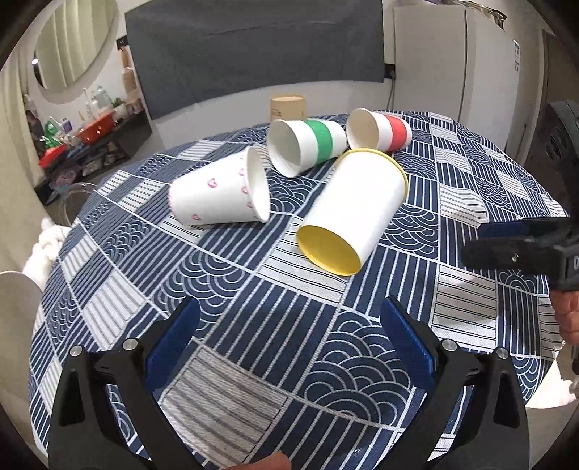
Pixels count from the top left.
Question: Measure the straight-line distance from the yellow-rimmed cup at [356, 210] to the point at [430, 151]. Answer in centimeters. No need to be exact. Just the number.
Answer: 30

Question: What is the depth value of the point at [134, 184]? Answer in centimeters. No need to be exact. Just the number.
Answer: 33

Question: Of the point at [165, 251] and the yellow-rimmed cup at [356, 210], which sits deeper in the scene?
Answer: point at [165, 251]

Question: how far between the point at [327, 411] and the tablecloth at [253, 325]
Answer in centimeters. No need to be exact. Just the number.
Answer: 8

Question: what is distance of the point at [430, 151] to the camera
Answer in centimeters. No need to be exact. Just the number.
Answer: 32

